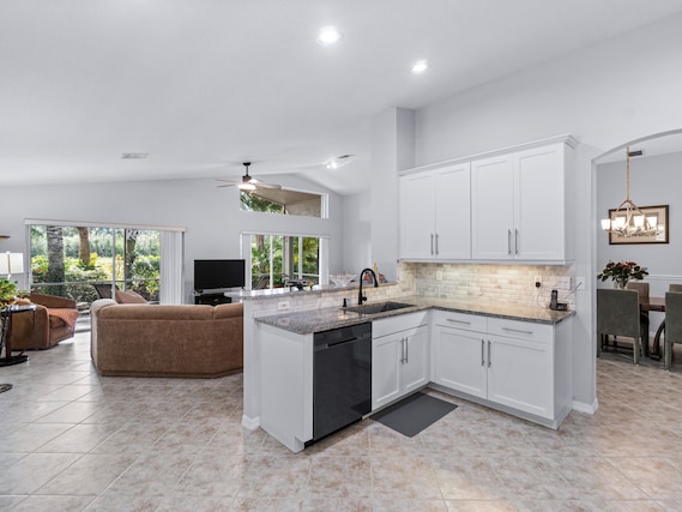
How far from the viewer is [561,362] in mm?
2805

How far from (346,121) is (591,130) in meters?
2.47

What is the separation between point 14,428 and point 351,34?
390 cm

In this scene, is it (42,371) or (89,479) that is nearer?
(89,479)

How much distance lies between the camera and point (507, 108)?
11.4 ft

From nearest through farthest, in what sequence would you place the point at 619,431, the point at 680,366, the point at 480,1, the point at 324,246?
the point at 480,1 < the point at 619,431 < the point at 680,366 < the point at 324,246

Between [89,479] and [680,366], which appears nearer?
[89,479]

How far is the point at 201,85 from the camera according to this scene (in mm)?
2761

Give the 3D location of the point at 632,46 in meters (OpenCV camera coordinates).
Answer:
(2.31, -1.66, 2.74)

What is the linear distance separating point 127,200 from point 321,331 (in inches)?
232

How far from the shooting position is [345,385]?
2657 millimetres

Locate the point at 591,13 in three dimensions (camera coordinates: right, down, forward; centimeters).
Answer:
(179, -173, 248)

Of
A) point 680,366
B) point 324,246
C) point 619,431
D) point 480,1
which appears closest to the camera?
point 480,1

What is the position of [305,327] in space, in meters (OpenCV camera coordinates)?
(-0.24, 0.49, 2.45)

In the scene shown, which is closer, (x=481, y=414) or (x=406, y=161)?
(x=481, y=414)

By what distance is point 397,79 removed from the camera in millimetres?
3226

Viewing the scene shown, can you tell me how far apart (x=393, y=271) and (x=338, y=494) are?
2.40 meters

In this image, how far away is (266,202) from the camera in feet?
28.3

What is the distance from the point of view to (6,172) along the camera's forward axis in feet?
15.3

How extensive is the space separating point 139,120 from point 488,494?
153 inches

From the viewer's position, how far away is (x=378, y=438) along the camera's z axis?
2.65 metres

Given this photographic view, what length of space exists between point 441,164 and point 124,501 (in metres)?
3.55

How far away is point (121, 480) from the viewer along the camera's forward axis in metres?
2.23
